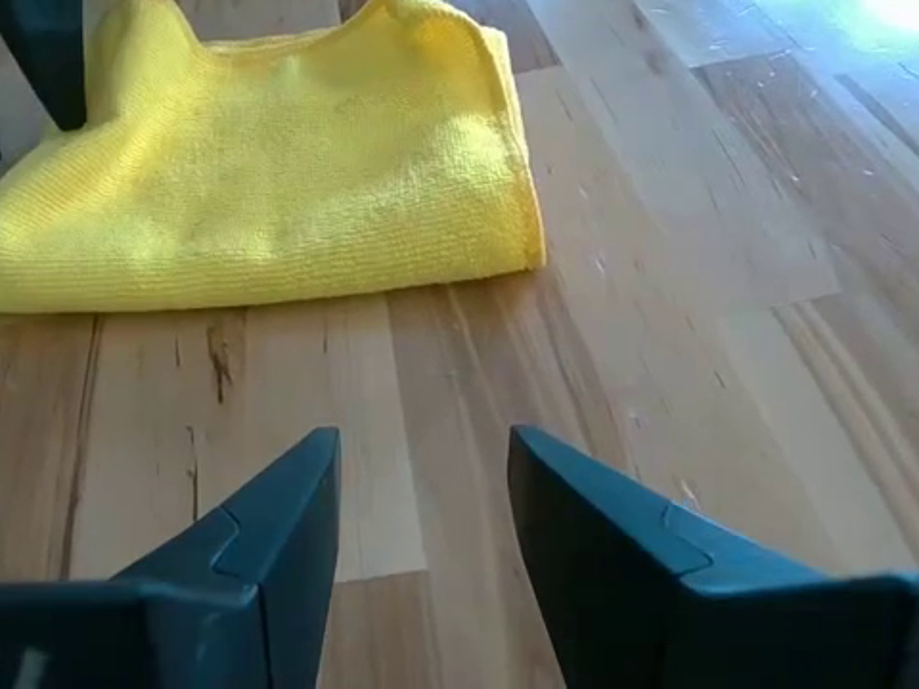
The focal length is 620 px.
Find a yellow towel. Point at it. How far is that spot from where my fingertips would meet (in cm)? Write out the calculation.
Where the fingertips would meet: pixel (430, 452), depth: about 10.9 cm
Yellow towel: pixel (291, 165), depth: about 21.0 cm
Forward = object depth - fingertip depth = 21.0 - 10.9 = 10.1 cm
Right of the fingertips: about -3.7 cm
Down from the fingertips: about -8.0 cm
Total distance = sqrt(forward^2 + right^2 + down^2) = sqrt(10.1^2 + (-3.7)^2 + (-8.0)^2) = 13.4 cm
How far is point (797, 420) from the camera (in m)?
0.151
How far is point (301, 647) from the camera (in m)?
0.075
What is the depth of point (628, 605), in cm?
6.6
